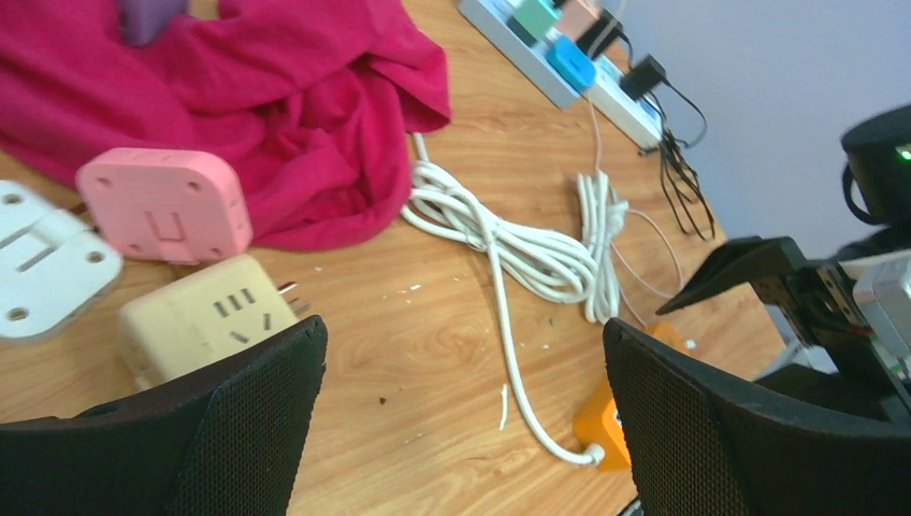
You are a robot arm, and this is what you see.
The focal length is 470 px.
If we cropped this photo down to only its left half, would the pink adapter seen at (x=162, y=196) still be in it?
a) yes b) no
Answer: a
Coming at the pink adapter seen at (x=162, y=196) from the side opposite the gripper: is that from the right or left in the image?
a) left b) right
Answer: a
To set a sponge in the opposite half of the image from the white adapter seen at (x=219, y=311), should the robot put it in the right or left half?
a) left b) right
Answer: b
